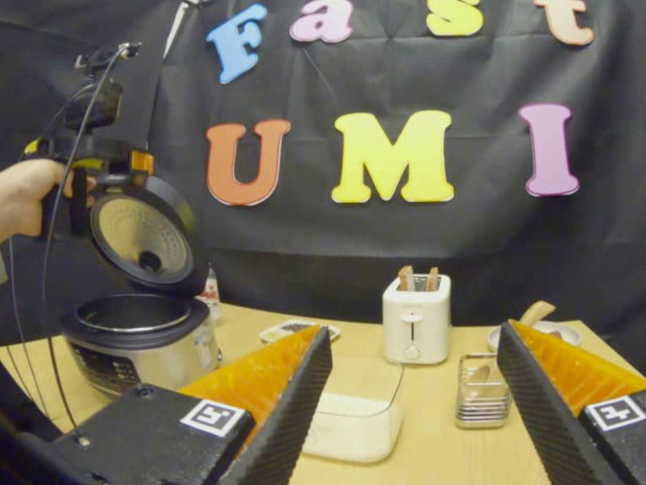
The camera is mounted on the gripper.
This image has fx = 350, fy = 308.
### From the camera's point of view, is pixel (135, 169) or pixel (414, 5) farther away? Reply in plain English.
Ranking pixel (414, 5) and pixel (135, 169) by depth, the farther comes out as pixel (414, 5).

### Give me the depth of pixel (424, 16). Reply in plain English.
Pixel (424, 16) sits 830 mm from the camera.

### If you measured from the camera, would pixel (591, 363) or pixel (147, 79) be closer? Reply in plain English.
Weighing pixel (591, 363) against pixel (147, 79) for camera distance, the nearer is pixel (591, 363).

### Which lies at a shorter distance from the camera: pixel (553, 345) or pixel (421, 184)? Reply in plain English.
Looking at pixel (553, 345) and pixel (421, 184), the camera sits closer to pixel (553, 345).

